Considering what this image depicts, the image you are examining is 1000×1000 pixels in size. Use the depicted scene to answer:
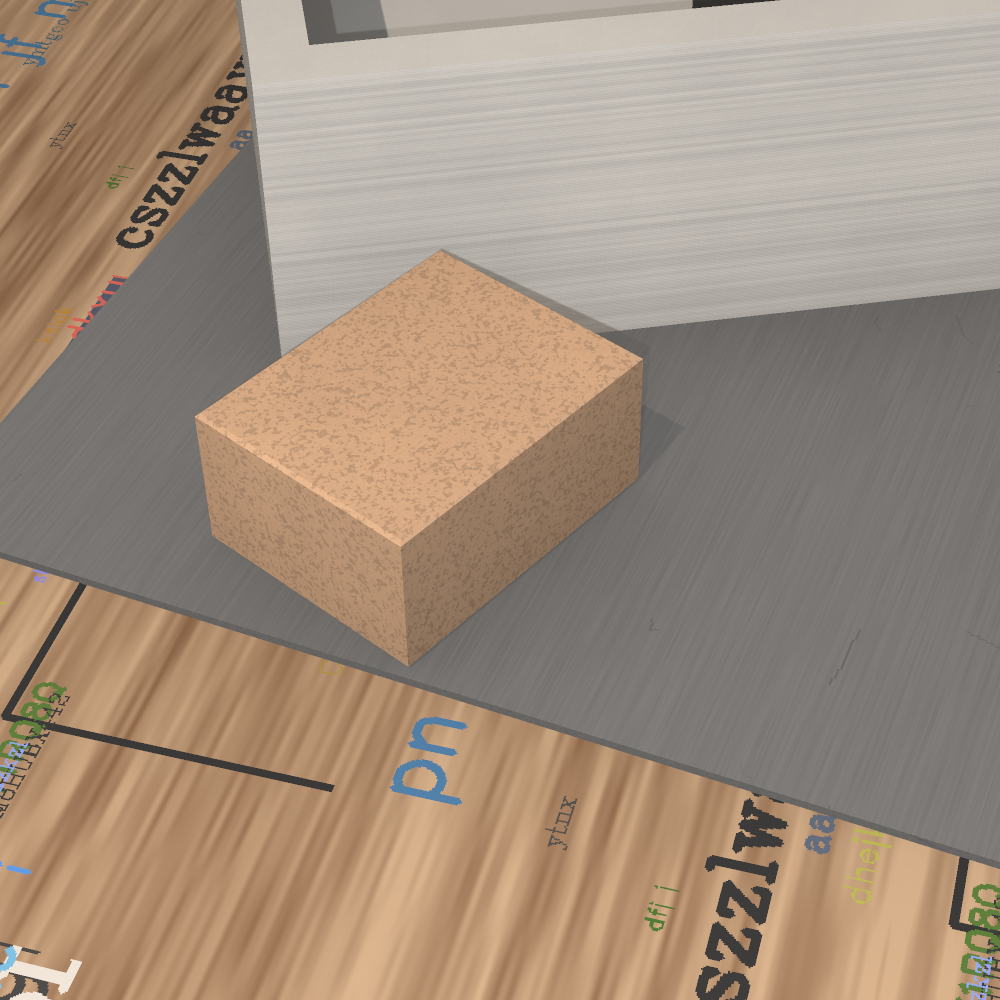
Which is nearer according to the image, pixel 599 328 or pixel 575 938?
pixel 575 938

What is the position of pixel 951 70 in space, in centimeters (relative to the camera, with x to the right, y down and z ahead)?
(9.7, -9.2, 46.4)

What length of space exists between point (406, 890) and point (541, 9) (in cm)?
29.4

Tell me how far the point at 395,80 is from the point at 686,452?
10.1 cm

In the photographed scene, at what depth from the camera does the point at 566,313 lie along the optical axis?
1.618ft

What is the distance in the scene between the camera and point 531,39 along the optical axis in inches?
17.73

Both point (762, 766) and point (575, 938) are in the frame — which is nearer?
point (575, 938)

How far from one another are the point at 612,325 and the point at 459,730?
12.3 centimetres

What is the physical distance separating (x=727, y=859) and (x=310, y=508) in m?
0.103

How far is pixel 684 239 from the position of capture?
484 millimetres

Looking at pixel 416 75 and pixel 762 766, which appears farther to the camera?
pixel 416 75

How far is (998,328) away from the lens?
0.498m

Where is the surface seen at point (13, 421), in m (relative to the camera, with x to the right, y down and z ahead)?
(-0.108, -0.017, 0.479)

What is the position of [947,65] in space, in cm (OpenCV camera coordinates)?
(9.6, -9.3, 46.3)

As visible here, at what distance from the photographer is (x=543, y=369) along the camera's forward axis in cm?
43.6

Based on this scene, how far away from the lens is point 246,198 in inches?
21.21

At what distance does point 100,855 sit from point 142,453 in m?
0.107

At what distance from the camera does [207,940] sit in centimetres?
38.1

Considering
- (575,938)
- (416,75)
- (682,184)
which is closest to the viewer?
(575,938)

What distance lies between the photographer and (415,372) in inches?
17.14

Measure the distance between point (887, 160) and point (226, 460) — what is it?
0.162 metres

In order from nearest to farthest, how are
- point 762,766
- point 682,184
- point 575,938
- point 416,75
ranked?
1. point 575,938
2. point 762,766
3. point 416,75
4. point 682,184

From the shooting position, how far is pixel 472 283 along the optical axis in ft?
1.497
